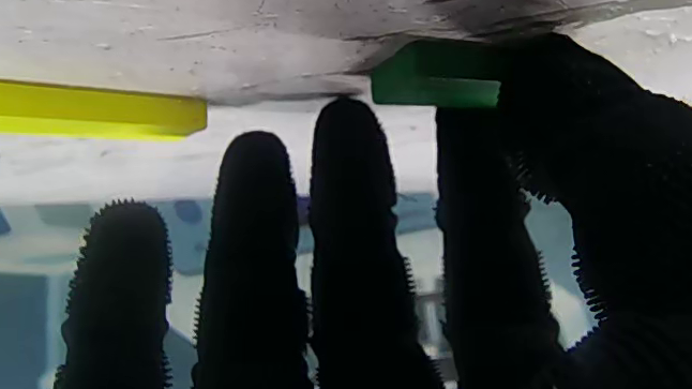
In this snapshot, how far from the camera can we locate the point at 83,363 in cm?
10.5

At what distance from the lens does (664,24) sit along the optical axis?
79mm

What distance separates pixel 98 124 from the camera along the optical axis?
0.359 feet

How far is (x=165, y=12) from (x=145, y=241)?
0.054m

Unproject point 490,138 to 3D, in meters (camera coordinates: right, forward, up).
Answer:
(0.025, 0.099, 0.010)

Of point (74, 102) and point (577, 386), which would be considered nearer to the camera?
point (577, 386)

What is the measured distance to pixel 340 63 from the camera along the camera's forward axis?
95 mm

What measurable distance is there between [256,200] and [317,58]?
30 mm

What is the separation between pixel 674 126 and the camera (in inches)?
2.31

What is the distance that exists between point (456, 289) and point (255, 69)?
52 mm

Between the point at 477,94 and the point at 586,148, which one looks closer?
the point at 586,148

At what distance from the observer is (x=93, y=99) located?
108mm

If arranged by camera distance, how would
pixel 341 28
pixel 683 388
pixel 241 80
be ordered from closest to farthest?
1. pixel 683 388
2. pixel 341 28
3. pixel 241 80

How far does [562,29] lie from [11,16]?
7.1 cm

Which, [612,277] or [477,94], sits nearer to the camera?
[612,277]

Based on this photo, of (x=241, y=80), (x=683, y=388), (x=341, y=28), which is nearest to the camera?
(x=683, y=388)

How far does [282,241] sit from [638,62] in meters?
0.072

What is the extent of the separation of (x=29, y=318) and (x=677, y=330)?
576mm

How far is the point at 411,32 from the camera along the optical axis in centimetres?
8.2

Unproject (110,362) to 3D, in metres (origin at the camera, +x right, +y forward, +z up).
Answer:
(-0.038, 0.105, -0.027)

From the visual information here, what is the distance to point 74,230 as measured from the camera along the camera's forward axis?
56.5 centimetres

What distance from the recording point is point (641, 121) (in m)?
0.060

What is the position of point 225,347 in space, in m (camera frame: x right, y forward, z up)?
(-0.019, 0.100, -0.024)
